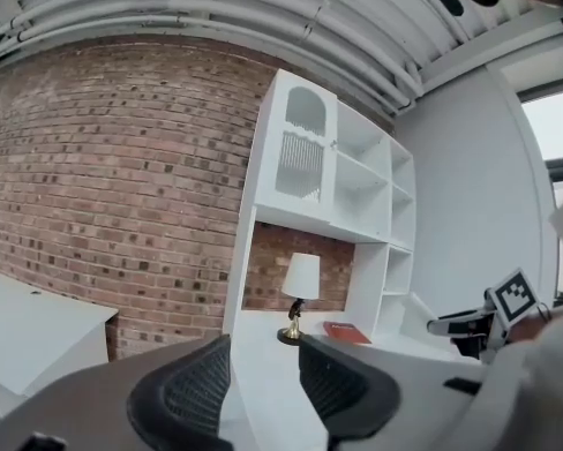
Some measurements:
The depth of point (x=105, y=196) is 601 mm.
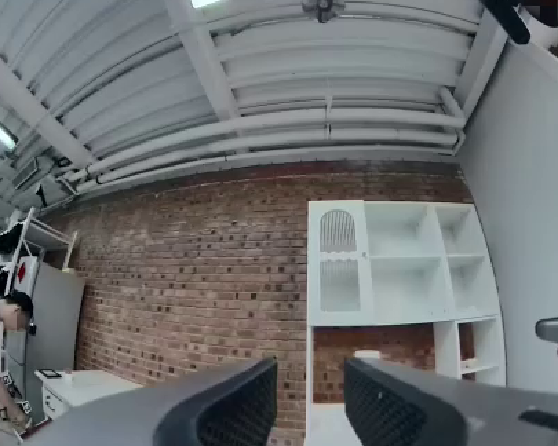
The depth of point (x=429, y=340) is 908 mm.
